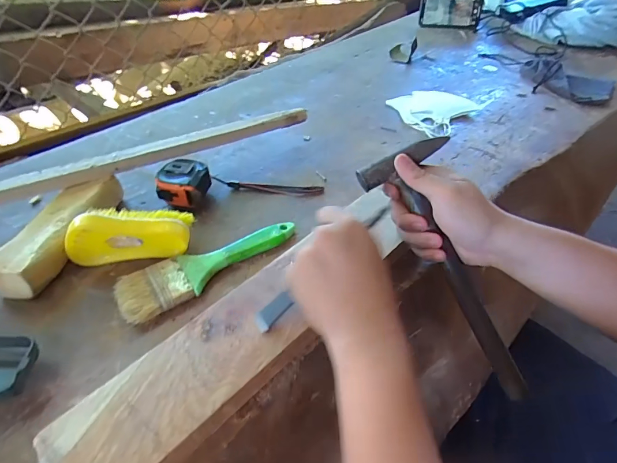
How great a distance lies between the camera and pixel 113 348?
34.6 cm

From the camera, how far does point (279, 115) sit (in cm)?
55.9

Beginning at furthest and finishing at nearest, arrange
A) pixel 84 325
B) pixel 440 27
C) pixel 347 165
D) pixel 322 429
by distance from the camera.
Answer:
pixel 440 27
pixel 347 165
pixel 84 325
pixel 322 429

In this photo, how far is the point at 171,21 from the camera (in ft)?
4.409

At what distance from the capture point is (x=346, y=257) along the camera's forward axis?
0.303 meters

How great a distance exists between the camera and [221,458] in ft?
0.917

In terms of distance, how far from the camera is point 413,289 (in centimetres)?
39.9

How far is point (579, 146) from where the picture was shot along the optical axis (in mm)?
591

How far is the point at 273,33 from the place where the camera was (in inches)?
71.50

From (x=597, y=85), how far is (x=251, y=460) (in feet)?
2.718

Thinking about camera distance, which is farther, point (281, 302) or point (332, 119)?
point (332, 119)

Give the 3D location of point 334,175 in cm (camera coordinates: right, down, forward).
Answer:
(3.6, -7.7, 53.1)

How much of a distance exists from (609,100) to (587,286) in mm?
510

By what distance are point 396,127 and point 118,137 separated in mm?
454

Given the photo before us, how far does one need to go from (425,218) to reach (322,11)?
1.856 meters

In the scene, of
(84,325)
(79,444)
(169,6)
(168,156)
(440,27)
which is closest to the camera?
(79,444)

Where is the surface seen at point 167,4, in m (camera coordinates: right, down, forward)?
(-0.486, -0.783, 1.321)

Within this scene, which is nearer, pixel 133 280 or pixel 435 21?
pixel 133 280

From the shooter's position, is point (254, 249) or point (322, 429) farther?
point (254, 249)

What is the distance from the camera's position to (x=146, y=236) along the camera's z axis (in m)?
0.406

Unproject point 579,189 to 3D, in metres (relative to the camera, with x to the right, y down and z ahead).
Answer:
(0.425, -0.066, 0.599)

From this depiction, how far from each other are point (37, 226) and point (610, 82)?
0.933 meters

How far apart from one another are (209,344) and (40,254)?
0.208 meters
